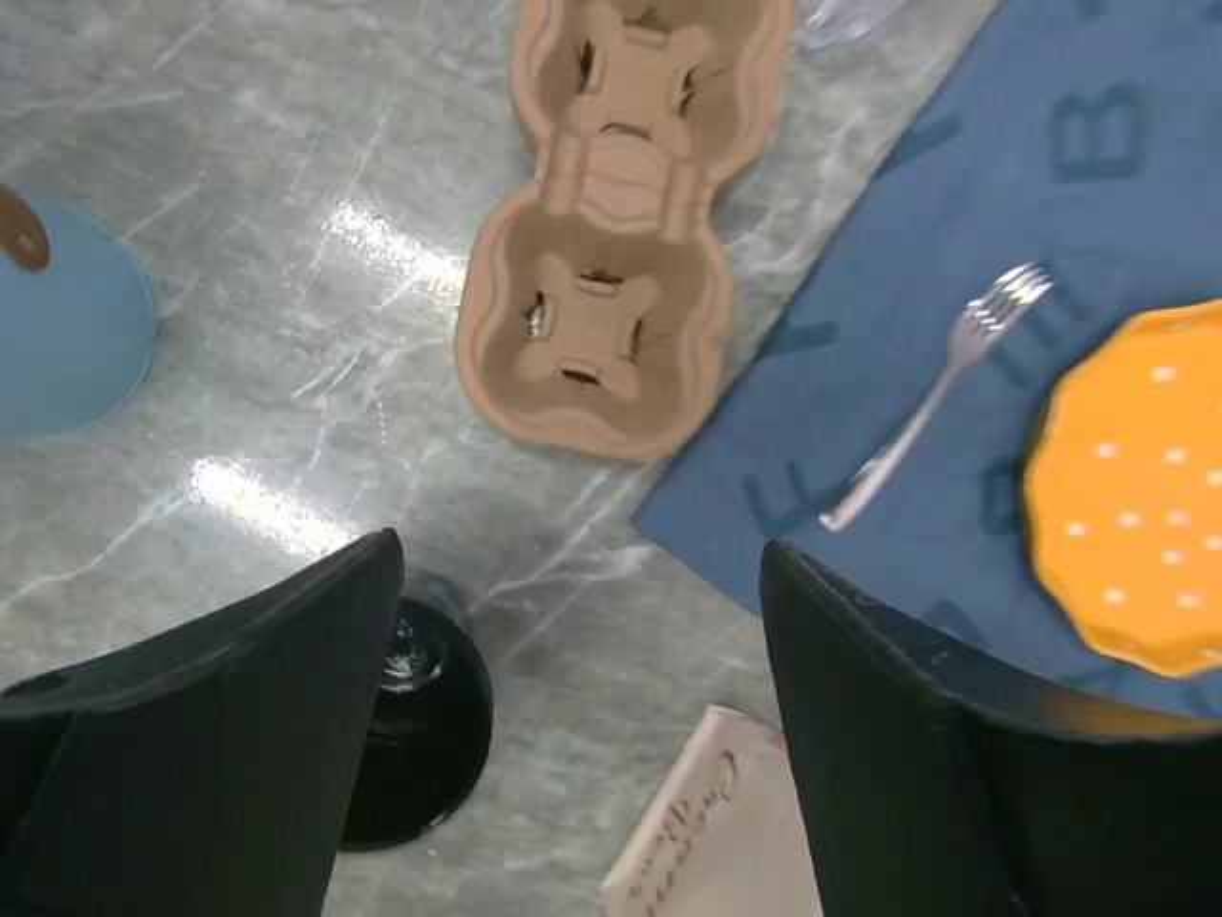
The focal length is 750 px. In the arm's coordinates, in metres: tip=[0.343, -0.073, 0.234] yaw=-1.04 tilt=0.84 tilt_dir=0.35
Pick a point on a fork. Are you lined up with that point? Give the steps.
Fork: pixel (936, 392)
Spot straight below the gripper: (514, 473)
Error right in the image ~ 0.211 m
Error up in the image ~ 0.042 m
Image right, in the arm's axes = (cos(yaw), sin(yaw)) = (cos(-1.04), sin(-1.04)) = (0.506, -0.862)
Image up, in the arm's axes = (-sin(yaw), cos(yaw)) = (0.862, 0.506)
Move = error right * image right + error up * image up = 0.211 * (0.506, -0.862) + 0.042 * (0.862, 0.506) = (0.143, -0.161) m
Goal = tip + move = (0.343, -0.073) + (0.143, -0.161) = (0.486, -0.234) m
Distance to move = sqrt(0.143**2 + (-0.161)**2) = 0.215 m
Lined up (within 0.02 m)? 0.215 >= 0.02, so no
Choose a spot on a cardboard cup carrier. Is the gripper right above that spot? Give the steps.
Cardboard cup carrier: pixel (604, 289)
Spot straight below the gripper: (514, 473)
Error right in the image ~ 0.037 m
Error up in the image ~ 0.084 m
Image right, in the arm's axes = (cos(yaw), sin(yaw)) = (cos(-1.04), sin(-1.04)) = (0.506, -0.862)
Image up, in the arm's axes = (-sin(yaw), cos(yaw)) = (0.862, 0.506)
Move = error right * image right + error up * image up = 0.037 * (0.506, -0.862) + 0.084 * (0.862, 0.506) = (0.091, 0.011) m
Goal = tip + move = (0.343, -0.073) + (0.091, 0.011) = (0.434, -0.062) m
Distance to move = sqrt(0.091**2 + 0.011**2) = 0.092 m
Lined up (within 0.02 m)? 0.092 >= 0.02, so no
